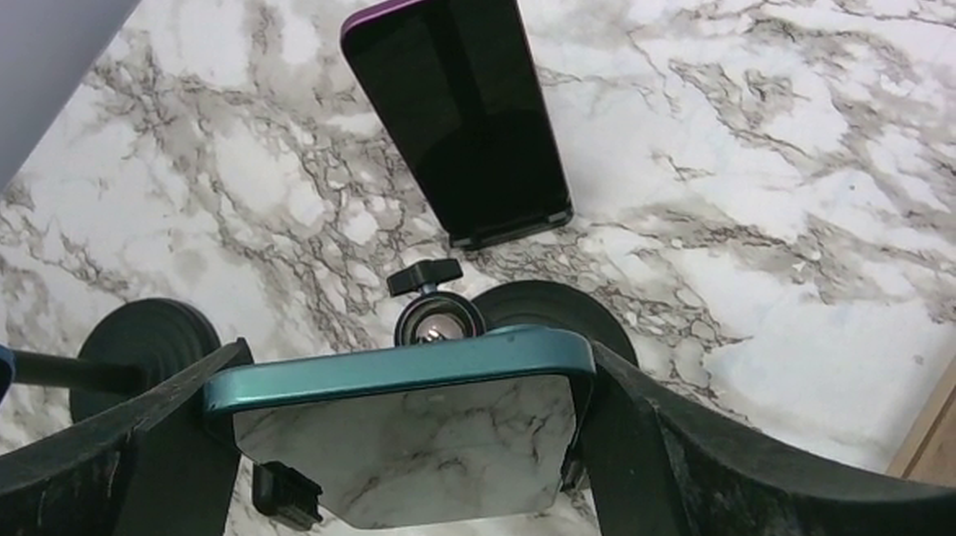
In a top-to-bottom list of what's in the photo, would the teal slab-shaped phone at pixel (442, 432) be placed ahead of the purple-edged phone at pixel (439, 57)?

no

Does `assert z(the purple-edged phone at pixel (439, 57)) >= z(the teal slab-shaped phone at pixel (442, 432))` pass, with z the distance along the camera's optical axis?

yes

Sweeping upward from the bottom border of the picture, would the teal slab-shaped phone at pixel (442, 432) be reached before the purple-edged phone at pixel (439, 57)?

yes

